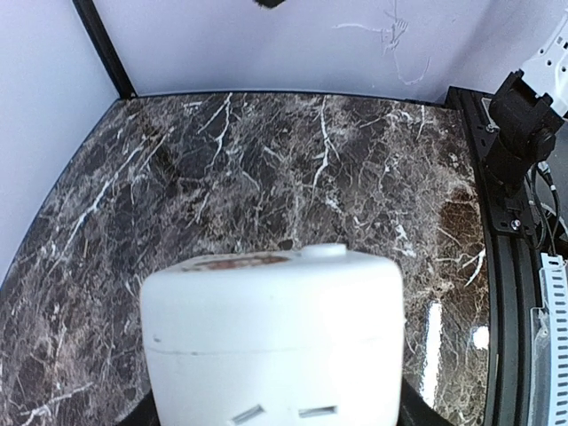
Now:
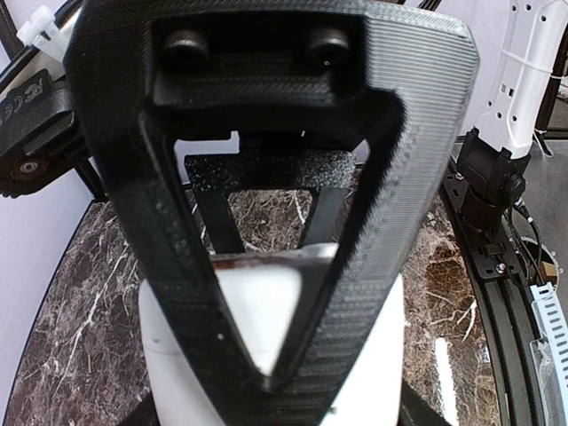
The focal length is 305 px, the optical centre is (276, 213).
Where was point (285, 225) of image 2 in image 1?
[306, 137]
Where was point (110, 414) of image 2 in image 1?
[96, 299]
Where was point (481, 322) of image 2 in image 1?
[487, 272]
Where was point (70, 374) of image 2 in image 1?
[65, 259]
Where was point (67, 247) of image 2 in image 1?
[85, 139]
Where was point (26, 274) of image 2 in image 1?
[39, 161]
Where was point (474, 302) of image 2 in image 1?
[483, 250]
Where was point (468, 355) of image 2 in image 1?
[467, 302]
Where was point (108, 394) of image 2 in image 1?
[98, 279]
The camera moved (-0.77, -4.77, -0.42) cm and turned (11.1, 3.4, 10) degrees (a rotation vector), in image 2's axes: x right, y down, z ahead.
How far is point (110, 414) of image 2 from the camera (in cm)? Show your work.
Match in image 1: (96, 299)
Lens distortion: too large to triangulate
Depth by eye ≈ 29.6 cm
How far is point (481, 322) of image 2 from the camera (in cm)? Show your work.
Match in image 1: (487, 272)
Lens distortion: too large to triangulate
Depth by eye ≈ 29.3 cm
